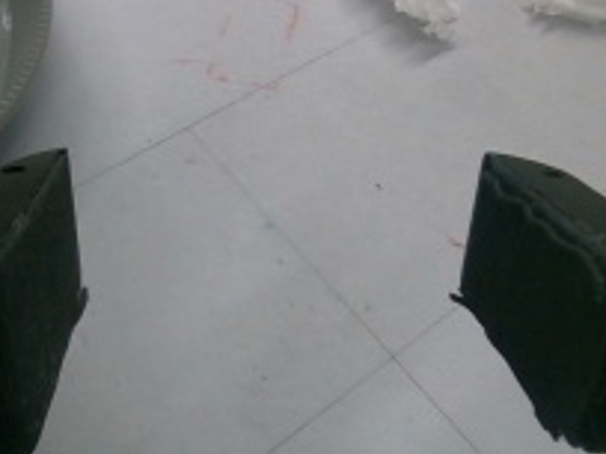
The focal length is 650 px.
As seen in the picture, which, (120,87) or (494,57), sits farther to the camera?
(494,57)

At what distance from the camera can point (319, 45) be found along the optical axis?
226 mm

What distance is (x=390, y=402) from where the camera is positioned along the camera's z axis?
16.2cm

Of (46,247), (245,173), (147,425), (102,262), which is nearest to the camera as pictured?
(46,247)

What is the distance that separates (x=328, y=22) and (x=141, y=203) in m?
0.098

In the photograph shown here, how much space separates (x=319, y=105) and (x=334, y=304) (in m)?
0.070

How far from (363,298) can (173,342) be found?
0.172 ft

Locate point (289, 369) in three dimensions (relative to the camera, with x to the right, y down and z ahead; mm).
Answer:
(-4, 36, 163)

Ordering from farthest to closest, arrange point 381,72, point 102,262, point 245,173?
point 381,72
point 245,173
point 102,262

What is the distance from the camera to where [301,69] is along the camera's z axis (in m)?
0.219

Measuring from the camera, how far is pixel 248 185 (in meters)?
0.191

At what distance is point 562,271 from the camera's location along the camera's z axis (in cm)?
8.9

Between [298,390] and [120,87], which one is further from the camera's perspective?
[120,87]

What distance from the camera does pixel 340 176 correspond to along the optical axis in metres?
0.197

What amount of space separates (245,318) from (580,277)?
0.099 metres

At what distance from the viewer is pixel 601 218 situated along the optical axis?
0.091m

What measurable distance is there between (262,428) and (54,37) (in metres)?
0.149

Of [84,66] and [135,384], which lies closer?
[135,384]

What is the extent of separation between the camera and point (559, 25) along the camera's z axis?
0.804ft

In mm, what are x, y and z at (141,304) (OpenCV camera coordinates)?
(-43, 20, 167)

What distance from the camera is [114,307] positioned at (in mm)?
165

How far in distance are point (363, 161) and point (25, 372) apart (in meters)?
0.138

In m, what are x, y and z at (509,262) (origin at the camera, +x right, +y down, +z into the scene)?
(0.031, 0.006, 0.101)
